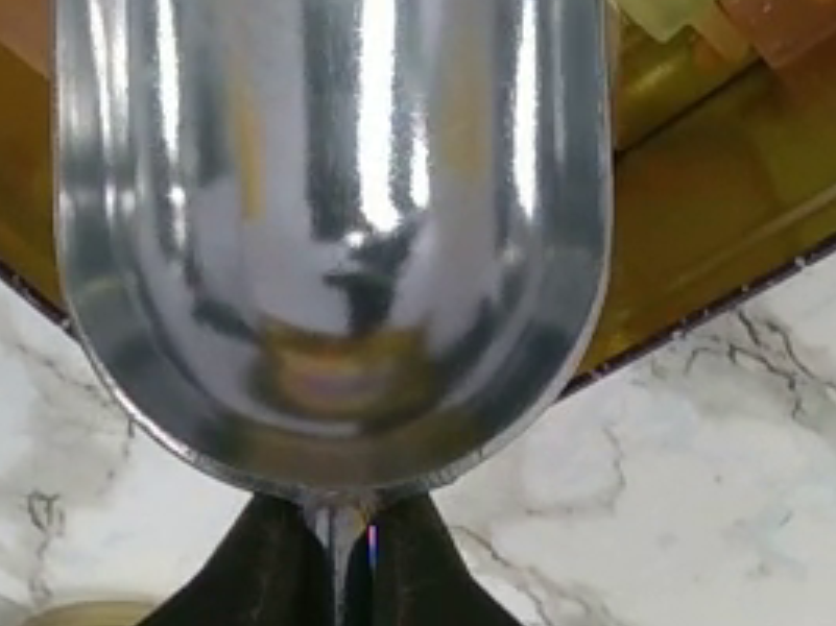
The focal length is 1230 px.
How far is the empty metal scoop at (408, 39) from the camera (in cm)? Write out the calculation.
Physical size: about 5.8 cm
Endpoints: (54, 39), (605, 39)
Size in the image = 605 - 54 = 551 px
Depth = focal length * physical size / size in the image = 1230 * 5.8 / 551 = 12.9 cm
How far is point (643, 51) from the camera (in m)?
0.179
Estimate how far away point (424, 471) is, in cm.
12.4
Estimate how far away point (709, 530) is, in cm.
25.3
